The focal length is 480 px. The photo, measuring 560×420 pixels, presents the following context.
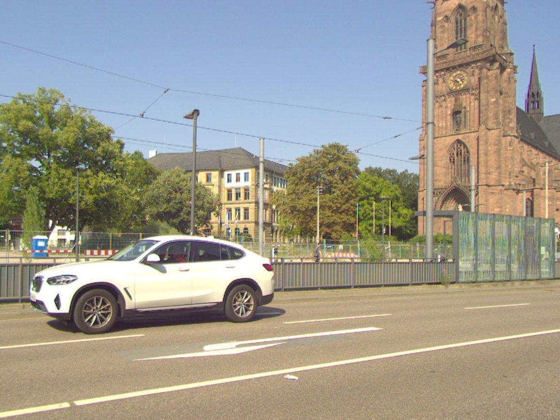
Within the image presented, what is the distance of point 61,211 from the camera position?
2484 inches

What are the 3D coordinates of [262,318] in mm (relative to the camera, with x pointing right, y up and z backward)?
(-365, -2059, -9413)

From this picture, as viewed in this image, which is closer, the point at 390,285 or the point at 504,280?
the point at 390,285

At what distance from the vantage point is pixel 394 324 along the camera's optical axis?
8.91 meters

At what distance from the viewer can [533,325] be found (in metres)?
9.25

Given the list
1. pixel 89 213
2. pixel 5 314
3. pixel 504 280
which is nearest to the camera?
pixel 5 314

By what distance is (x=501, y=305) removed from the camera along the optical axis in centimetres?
1295

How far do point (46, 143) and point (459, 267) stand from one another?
5365cm

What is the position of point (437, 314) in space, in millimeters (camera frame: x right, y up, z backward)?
(3248, -2115, -10515)

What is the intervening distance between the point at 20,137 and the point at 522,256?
58.4 m

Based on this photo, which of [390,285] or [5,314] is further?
[390,285]

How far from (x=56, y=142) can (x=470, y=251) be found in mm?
52343

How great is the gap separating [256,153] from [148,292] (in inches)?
756

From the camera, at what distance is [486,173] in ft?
278

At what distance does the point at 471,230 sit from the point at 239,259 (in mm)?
13411

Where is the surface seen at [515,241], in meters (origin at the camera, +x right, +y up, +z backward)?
(10.03, -1.36, -22.33)

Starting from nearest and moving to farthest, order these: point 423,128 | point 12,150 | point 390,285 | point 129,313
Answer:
1. point 129,313
2. point 390,285
3. point 423,128
4. point 12,150

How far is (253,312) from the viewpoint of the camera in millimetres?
9215

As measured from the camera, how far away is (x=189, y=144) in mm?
12345

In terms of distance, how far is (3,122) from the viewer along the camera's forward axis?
6133 cm

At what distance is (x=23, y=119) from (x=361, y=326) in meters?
57.2

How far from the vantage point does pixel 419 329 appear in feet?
27.4

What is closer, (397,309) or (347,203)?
(397,309)
